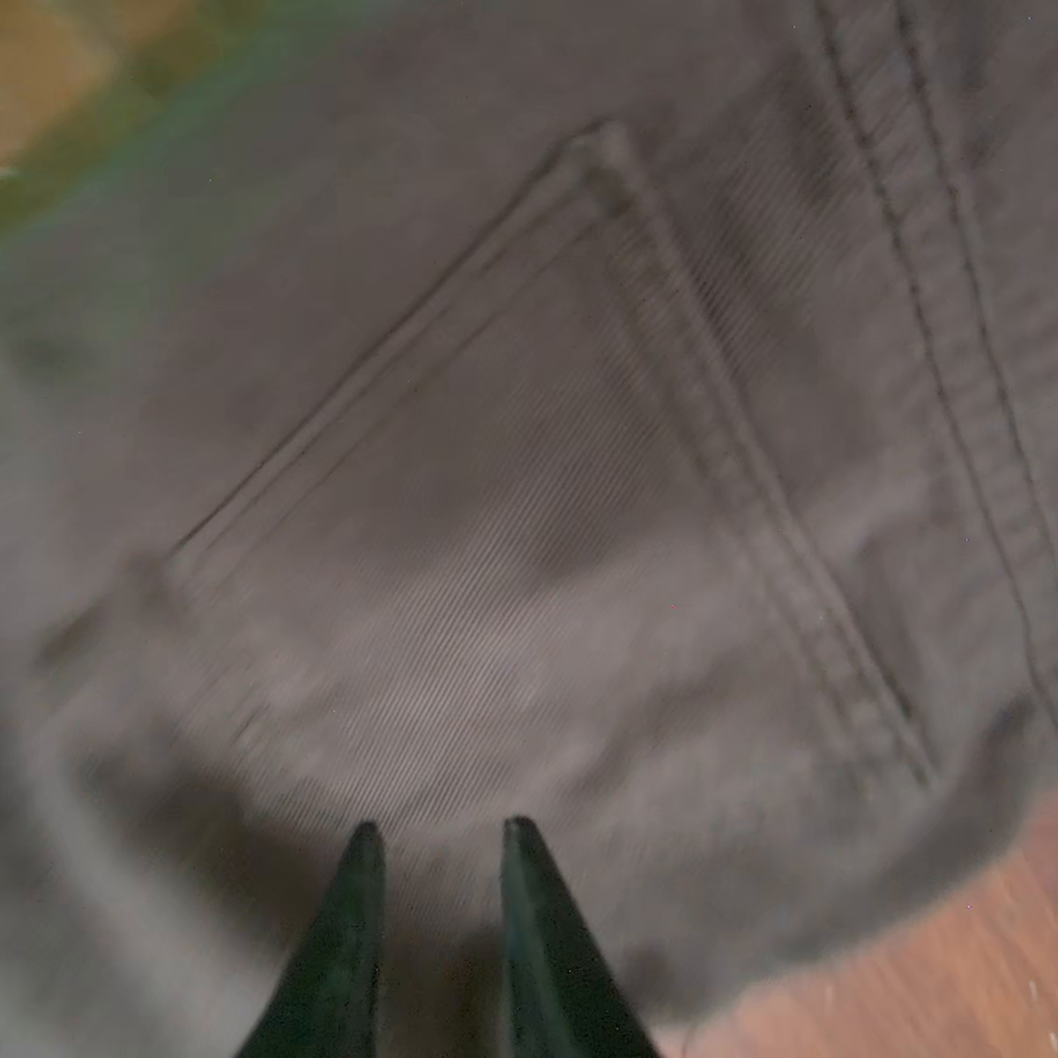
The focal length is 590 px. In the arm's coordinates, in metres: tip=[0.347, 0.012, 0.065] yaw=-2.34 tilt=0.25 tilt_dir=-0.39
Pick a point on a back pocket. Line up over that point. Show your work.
Back pocket: pixel (510, 582)
Where the gripper would land: (482, 712)
Offset right in the picture ≈ 0.005 m
Offset up in the picture ≈ 0.029 m
Picture right, in the arm's axes = (cos(yaw), sin(yaw)) = (cos(-2.34), sin(-2.34)) = (-0.696, -0.718)
Picture up, in the arm's axes = (-sin(yaw), cos(yaw)) = (0.718, -0.696)
Move = offset right × picture right + offset up × picture up = 0.005 × (-0.696, -0.718) + 0.029 × (0.718, -0.696) = (0.017, -0.024) m
New position = tip + move = (0.347, 0.012) + (0.017, -0.024) = (0.364, -0.012) m
Length of the move = √(0.017² + (-0.024)²) = 0.029 m
Lined up already (within 0.02 m)? 0.029 ≥ 0.02, so no
